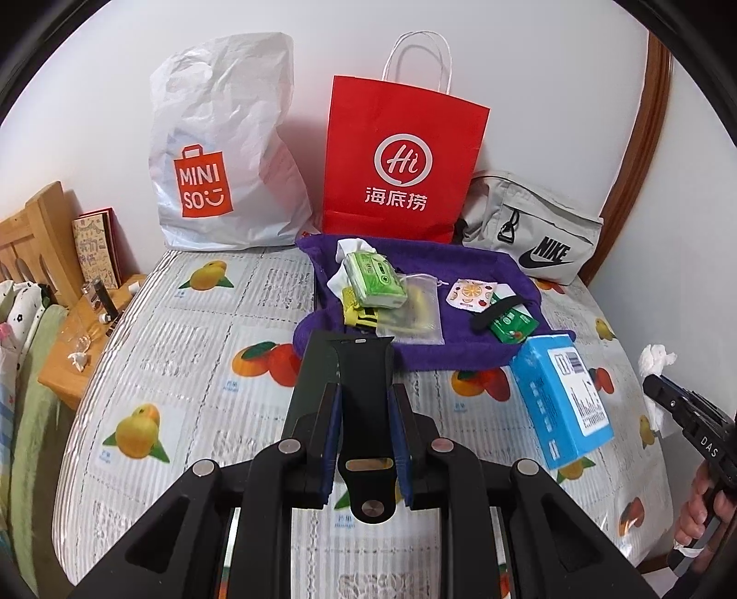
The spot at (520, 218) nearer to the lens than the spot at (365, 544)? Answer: Nope
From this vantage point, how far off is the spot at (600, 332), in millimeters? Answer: Approx. 432 millimeters
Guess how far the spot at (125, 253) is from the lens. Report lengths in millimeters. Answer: Approx. 548 millimeters
